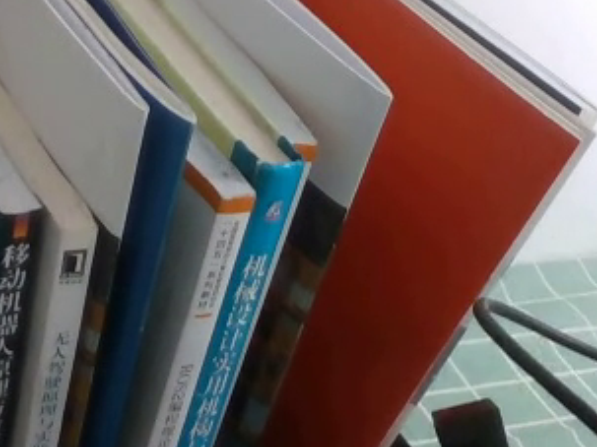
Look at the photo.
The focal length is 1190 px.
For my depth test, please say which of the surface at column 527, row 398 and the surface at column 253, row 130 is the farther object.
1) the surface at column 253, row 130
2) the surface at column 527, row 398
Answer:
2
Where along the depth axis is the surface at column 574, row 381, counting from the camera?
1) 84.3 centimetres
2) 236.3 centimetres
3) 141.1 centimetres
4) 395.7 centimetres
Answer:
1
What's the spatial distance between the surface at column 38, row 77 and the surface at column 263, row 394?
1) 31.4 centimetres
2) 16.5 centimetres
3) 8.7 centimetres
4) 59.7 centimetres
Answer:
2
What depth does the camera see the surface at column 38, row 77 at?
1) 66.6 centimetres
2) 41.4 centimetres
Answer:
2
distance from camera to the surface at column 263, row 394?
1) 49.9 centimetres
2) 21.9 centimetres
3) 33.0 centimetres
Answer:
1
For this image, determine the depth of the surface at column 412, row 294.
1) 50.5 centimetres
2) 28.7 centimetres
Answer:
1
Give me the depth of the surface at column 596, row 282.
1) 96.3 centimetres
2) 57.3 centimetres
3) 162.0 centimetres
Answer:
1
